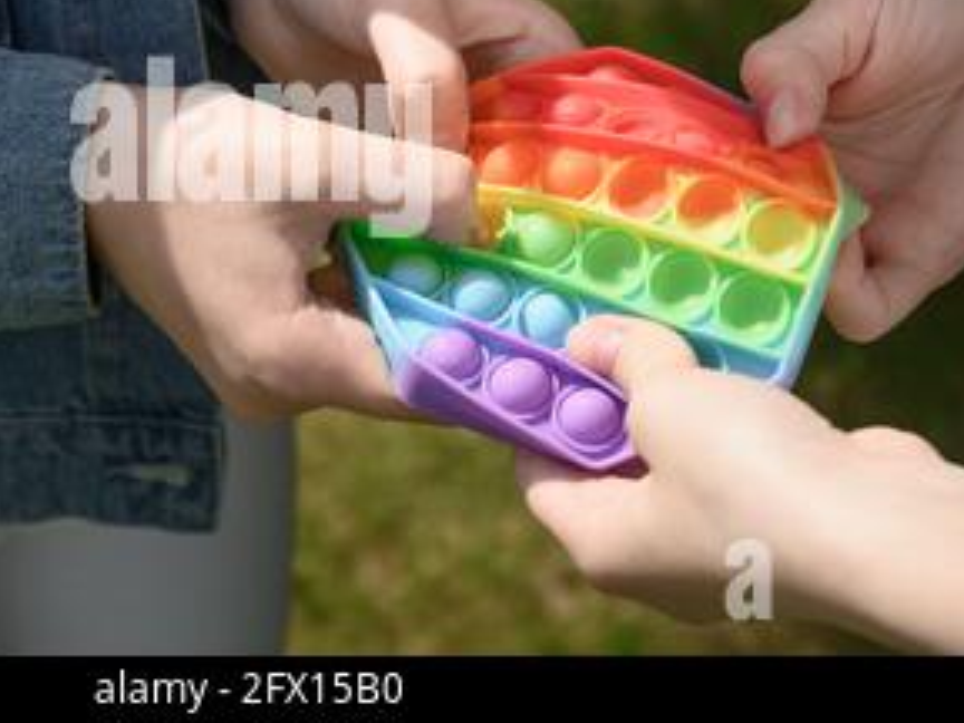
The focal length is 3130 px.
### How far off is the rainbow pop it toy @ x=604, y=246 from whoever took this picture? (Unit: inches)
31.0

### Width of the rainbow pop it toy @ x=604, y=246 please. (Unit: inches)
4.7

